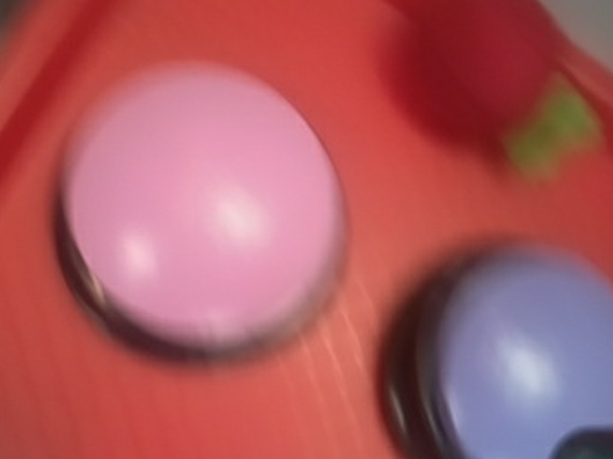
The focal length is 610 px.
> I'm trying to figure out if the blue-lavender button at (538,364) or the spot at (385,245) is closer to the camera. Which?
blue-lavender button at (538,364)
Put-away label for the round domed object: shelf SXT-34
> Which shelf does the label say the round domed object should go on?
The label says it should go on shelf SXT-34.
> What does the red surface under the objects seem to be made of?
It seems to be made of plastic.
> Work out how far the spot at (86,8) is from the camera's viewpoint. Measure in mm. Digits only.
191
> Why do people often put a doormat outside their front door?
It lets people wipe dirt off their shoes before going inside.
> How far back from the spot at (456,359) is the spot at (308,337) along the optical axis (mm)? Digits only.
26
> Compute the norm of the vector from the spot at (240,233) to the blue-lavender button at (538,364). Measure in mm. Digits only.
94
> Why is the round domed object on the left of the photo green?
The round domed object on the left is pink, not green.
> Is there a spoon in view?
No, there isn't.
